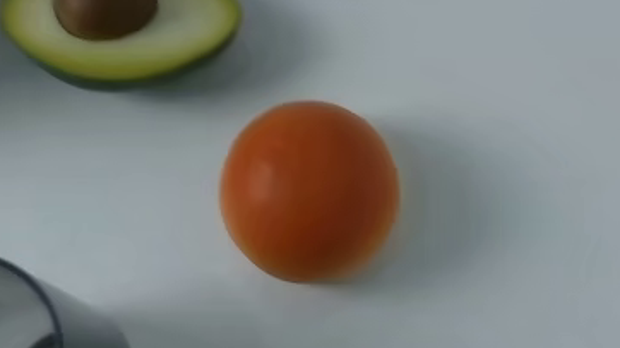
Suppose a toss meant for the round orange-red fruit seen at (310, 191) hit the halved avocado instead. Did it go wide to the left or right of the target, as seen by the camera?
Left.
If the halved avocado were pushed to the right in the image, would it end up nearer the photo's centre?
Yes.
